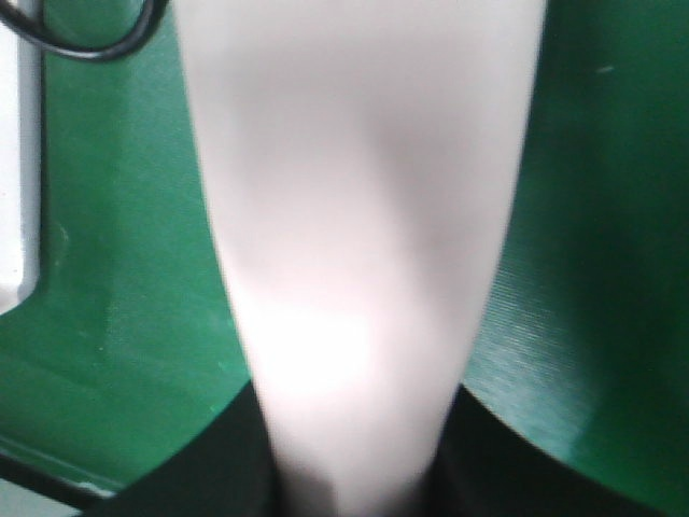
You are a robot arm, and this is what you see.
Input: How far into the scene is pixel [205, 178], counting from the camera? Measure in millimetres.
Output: Pixel [205, 178] lies at roughly 81 mm from the camera.
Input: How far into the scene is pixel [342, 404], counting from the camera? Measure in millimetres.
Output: Pixel [342, 404] lies at roughly 77 mm from the camera.
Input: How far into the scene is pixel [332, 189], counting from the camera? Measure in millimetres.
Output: Pixel [332, 189] lies at roughly 71 mm from the camera.
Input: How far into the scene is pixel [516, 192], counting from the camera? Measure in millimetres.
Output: Pixel [516, 192] lies at roughly 143 mm from the camera.
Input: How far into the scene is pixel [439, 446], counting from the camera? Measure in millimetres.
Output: Pixel [439, 446] lies at roughly 79 mm from the camera.
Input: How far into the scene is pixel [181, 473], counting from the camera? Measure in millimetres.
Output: Pixel [181, 473] lies at roughly 69 mm from the camera.
